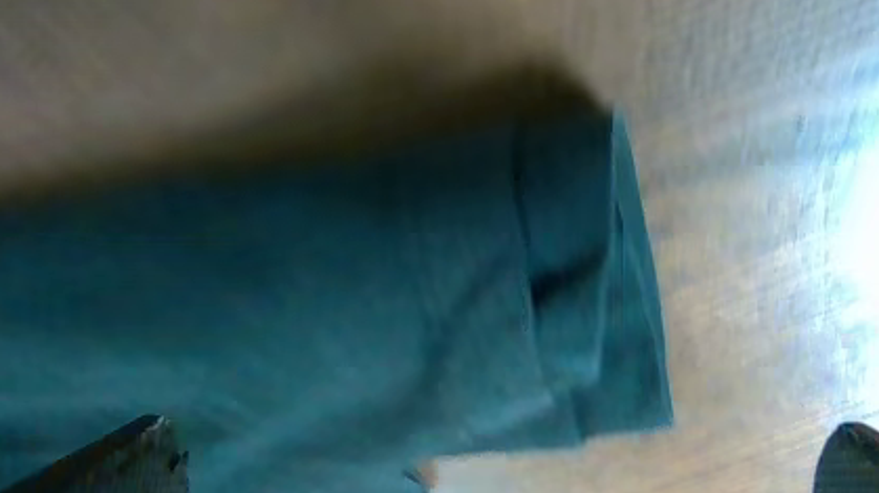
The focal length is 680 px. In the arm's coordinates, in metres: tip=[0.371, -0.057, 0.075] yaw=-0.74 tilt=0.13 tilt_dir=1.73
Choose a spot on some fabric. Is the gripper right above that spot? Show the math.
Fabric: pixel (382, 313)
Where the gripper would land: (530, 247)
Error right in the image ≈ -0.038 m
Error up in the image ≈ -0.021 m
Image right, in the arm's axes = (cos(yaw), sin(yaw)) = (cos(-0.74), sin(-0.74)) = (0.738, -0.674)
Image up, in the arm's axes = (-sin(yaw), cos(yaw)) = (0.674, 0.738)
Move = error right × image right + error up × image up = -0.038 × (0.738, -0.674) + (-0.021) × (0.674, 0.738) = (-0.042, 0.010) m
Target = tip + move = (0.371, -0.057) + (-0.042, 0.010) = (0.329, -0.047) m
Length of the move = √((-0.042)² + 0.010²) = 0.043 m
Lined up (within 0.02 m)? 0.043 ≥ 0.02, so no
